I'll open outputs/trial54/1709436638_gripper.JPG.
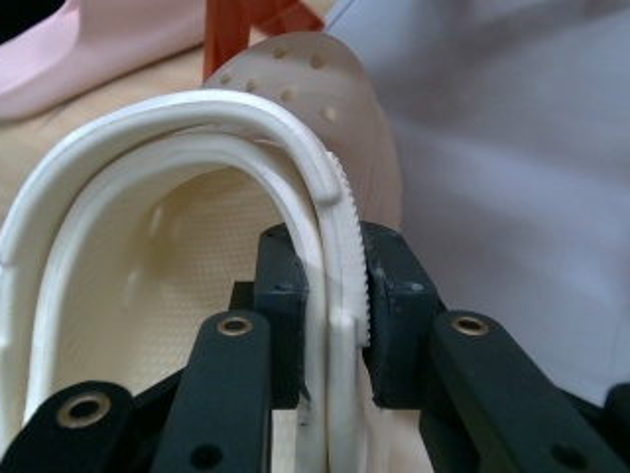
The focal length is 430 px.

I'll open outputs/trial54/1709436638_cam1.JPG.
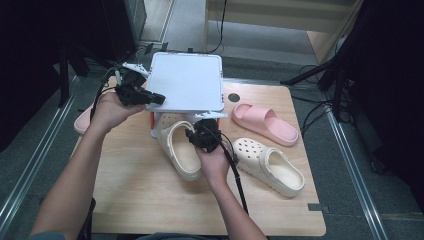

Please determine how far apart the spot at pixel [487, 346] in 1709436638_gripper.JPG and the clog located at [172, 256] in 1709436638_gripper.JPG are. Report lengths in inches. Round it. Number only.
4

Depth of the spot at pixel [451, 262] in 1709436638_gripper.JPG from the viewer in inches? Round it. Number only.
8

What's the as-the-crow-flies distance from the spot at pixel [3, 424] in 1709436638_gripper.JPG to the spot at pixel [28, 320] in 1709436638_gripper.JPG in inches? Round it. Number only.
1

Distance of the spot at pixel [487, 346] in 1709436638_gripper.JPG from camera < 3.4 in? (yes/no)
Yes

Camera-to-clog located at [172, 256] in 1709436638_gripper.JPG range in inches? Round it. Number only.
6

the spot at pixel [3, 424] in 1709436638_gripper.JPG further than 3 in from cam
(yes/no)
Yes

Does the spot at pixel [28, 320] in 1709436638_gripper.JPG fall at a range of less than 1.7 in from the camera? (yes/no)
No

